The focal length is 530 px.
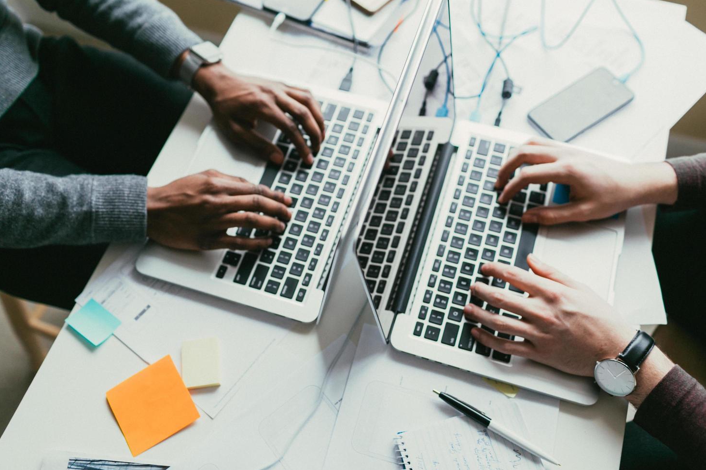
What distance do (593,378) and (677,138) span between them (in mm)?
1237

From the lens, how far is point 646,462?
93 centimetres

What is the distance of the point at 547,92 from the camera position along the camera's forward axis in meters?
1.05

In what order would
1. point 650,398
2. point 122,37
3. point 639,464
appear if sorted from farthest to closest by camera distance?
point 122,37
point 639,464
point 650,398

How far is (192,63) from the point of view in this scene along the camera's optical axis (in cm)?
107

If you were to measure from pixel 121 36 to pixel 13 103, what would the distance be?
279 millimetres

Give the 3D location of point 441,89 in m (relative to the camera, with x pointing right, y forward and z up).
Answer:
(0.18, 1.05, 0.29)

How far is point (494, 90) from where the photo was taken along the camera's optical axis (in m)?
1.07

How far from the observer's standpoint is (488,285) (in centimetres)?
86

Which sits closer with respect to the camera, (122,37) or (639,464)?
(639,464)

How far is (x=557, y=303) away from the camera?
2.69ft

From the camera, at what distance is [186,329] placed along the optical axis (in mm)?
865

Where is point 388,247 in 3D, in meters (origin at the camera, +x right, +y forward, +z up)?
(0.06, 0.83, -0.02)

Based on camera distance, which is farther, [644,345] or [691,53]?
[691,53]

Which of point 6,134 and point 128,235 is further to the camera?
point 6,134

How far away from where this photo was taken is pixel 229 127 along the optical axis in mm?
1002

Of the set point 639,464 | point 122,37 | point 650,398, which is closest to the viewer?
point 650,398

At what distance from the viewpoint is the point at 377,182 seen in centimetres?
70

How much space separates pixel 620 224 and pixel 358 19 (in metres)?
0.66

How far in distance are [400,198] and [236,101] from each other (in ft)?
1.26

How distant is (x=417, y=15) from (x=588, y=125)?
425 mm

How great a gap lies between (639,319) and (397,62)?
2.17 ft

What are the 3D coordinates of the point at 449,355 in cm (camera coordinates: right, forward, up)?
(15, 83, -19)
